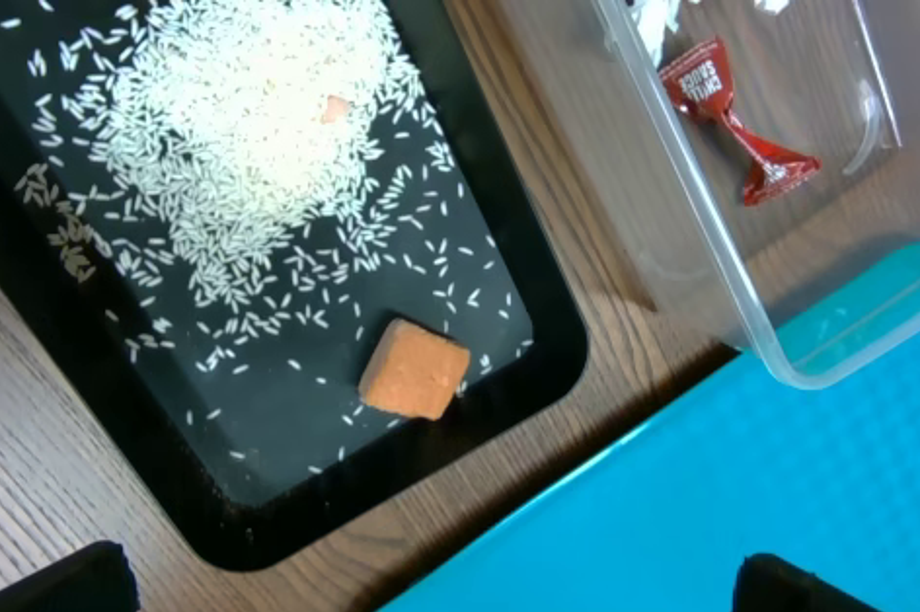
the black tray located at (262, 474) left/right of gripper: left
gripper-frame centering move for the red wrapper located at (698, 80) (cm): 12 right and 6 up
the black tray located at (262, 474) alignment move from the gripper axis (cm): 8 left and 11 down
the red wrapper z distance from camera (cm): 28
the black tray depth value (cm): 29
